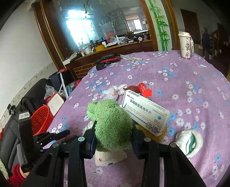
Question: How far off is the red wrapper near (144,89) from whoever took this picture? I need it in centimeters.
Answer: Its depth is about 19.3 centimeters.

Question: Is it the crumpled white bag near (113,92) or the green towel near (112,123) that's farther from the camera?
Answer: The crumpled white bag, it's more distant.

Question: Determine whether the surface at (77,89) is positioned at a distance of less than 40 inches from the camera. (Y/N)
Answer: Y

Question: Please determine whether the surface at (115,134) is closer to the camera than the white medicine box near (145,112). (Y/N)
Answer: Y

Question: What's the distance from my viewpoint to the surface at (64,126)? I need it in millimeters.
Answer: The camera is 275 millimeters from the surface at (64,126).

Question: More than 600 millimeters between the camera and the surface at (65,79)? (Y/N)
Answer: Y

